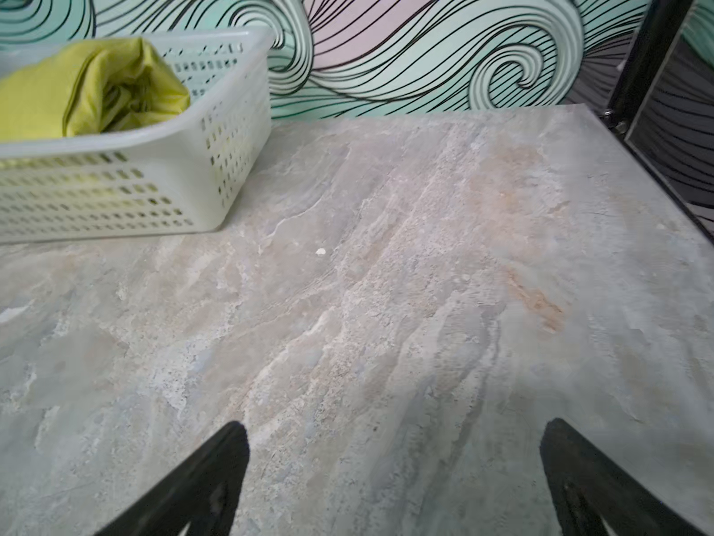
1. Distance of the surface at [357, 137] from camera < 200 mm? (Y/N)
N
2. Of the two, the surface at [575, 367] and the surface at [502, 53], which one is farther back?
The surface at [502, 53]
3. In terms of distance from the camera, by what margin does the surface at [252, 129] exceed the surface at [458, 376] in mm?
159 mm
4. Which is at less depth: the surface at [216, 271] or the surface at [296, 28]?
The surface at [216, 271]
5. Straight-line distance, the surface at [252, 129] to the surface at [357, 137] in mm?
124 mm
6. Please give distance of the surface at [216, 271] from the surface at [575, 367]. (in mm)
271 mm
